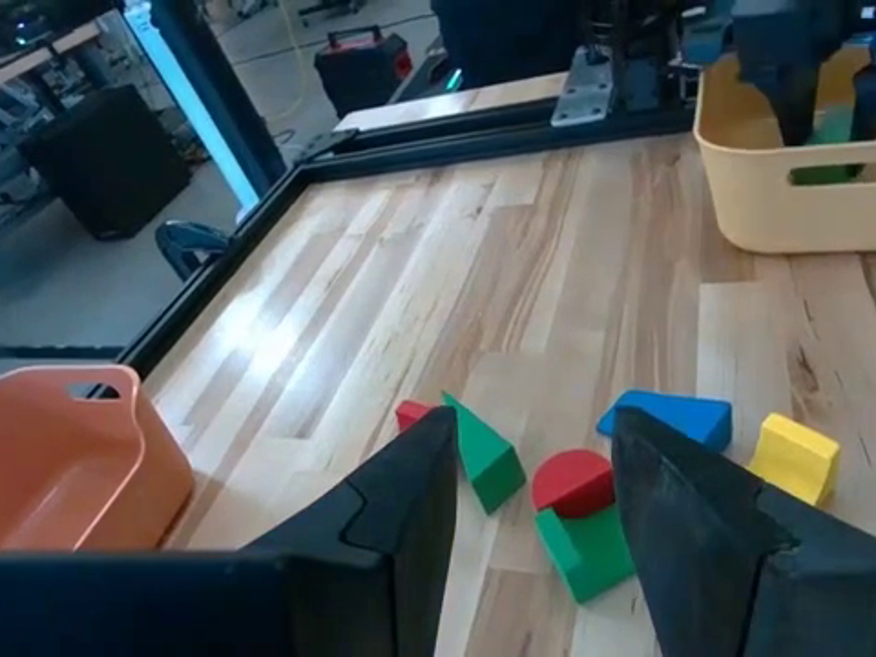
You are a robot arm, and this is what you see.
(1) For the fingertips to meet the green block at 493,468, what sideways, vertical and forward/back shift is required (centimetres)?
Solution: left by 0.8 cm, down by 9.6 cm, forward by 13.9 cm
(2) How much should the claw move across and up or down to aim at the yellow block at 794,462 (centimetres)?
Solution: right by 11.1 cm, down by 7.2 cm
(3) If the gripper moves 6.5 cm in the direction it points, is it still short of the yellow block at 794,462, or not? Return a boolean.
Solution: true
